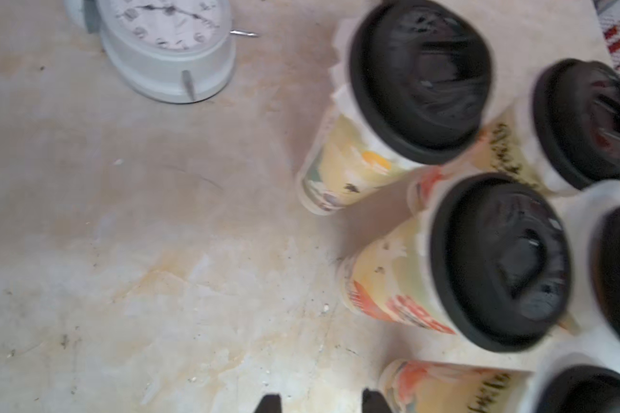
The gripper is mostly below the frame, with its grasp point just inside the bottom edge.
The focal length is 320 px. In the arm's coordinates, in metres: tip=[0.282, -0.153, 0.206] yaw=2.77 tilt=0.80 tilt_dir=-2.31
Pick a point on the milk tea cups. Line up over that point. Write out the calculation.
Milk tea cups: pixel (378, 281)
Spot straight below the gripper: (239, 350)
Gap right in the image ≈ 0.081 m
Gap up in the image ≈ 0.048 m
Image right, in the arm's axes = (cos(yaw), sin(yaw)) = (cos(2.77), sin(2.77)) = (-0.932, 0.363)
Image up, in the arm's axes = (-sin(yaw), cos(yaw)) = (-0.363, -0.932)
Move = gap right × image right + gap up × image up = 0.081 × (-0.932, 0.363) + 0.048 × (-0.363, -0.932) = (-0.093, -0.015) m
Goal = tip + move = (0.282, -0.153) + (-0.093, -0.015) = (0.189, -0.168) m
Length of the move = √((-0.093)² + (-0.015)²) = 0.094 m
Lined up already (within 0.02 m)? 0.094 ≥ 0.02, so no
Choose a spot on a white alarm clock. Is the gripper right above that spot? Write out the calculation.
White alarm clock: pixel (165, 18)
Spot straight below the gripper: (239, 350)
Gap right in the image ≈ -0.084 m
Gap up in the image ≈ 0.256 m
Image right, in the arm's axes = (cos(yaw), sin(yaw)) = (cos(2.77), sin(2.77)) = (-0.932, 0.363)
Image up, in the arm's axes = (-sin(yaw), cos(yaw)) = (-0.363, -0.932)
Move = gap right × image right + gap up × image up = -0.084 × (-0.932, 0.363) + 0.256 × (-0.363, -0.932) = (-0.015, -0.269) m
Goal = tip + move = (0.282, -0.153) + (-0.015, -0.269) = (0.267, -0.422) m
Length of the move = √((-0.015)² + (-0.269)²) = 0.269 m
Lined up (within 0.02 m)? 0.269 ≥ 0.02, so no
